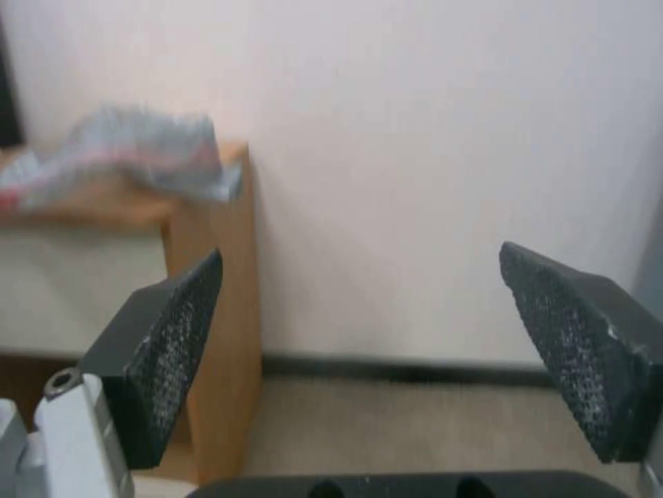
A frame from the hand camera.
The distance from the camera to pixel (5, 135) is 67 centimeters.
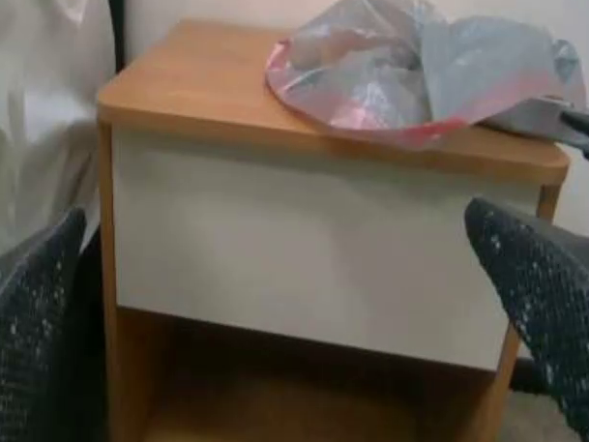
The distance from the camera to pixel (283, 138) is 38 centimeters.
